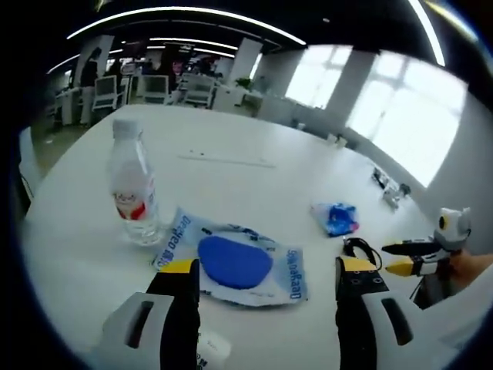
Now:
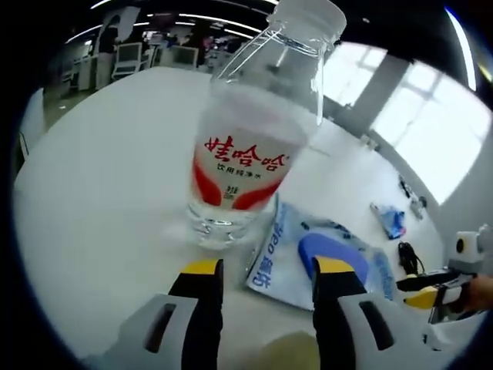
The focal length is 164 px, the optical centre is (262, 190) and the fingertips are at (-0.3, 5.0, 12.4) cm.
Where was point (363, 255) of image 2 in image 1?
[271, 254]
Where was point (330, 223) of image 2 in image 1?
[233, 228]
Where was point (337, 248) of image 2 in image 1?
[239, 248]
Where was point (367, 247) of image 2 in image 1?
[277, 247]
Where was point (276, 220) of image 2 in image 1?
[175, 226]
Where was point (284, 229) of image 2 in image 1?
[184, 233]
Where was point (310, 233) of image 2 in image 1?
[210, 236]
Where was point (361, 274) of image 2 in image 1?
[261, 273]
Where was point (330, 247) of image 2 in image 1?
[231, 247]
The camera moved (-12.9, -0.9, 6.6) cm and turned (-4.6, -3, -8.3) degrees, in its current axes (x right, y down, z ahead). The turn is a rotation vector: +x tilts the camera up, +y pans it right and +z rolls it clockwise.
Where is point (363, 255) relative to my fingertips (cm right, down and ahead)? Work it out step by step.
Match in image 1: (271, 254)
Lens distortion: too large to triangulate
Estimated depth ~ 18.9 cm
Right of the camera ~ 14.5 cm
Down from the camera ~ 9.4 cm
From the fingertips = (right, down, depth) - fingertips = (14.5, 9.4, 18.9) - (-0.3, 5.0, 12.4) = (14.8, 4.4, 6.5) cm
Is that point where the fingertips would close? no
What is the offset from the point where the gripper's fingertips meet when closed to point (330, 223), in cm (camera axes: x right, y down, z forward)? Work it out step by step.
Match in image 1: (233, 228)
Lens distortion: small
With the camera's turn undone = (233, 228) rotated by (4.6, 3, 8.3) degrees = (238, 210)
Parallax in x = 238 - 330 = -92 px
Pixels from centre = 238 - 262 = -24 px
Depth = (focal length * move right - pixels from centre * move ahead) / parallax = (164 * (-12.9) - (-24) * 6.6) / (-92) = (-2115.6 - (-158.4)) / (-92) = -1957.2 / (-92) = 21.3 cm
Right of the camera ~ 9.4 cm
Down from the camera ~ 4.7 cm
From the fingertips = (right, down, depth) - fingertips = (9.4, 4.7, 21.3) - (-0.3, 5.0, 12.4) = (9.7, -0.3, 8.9) cm
Is that point where the fingertips would close? no
